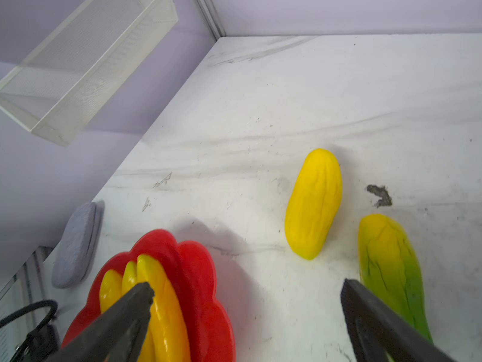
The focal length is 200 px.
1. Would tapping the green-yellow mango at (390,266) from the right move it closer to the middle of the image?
Yes.
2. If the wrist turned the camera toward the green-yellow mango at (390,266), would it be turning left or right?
Right.
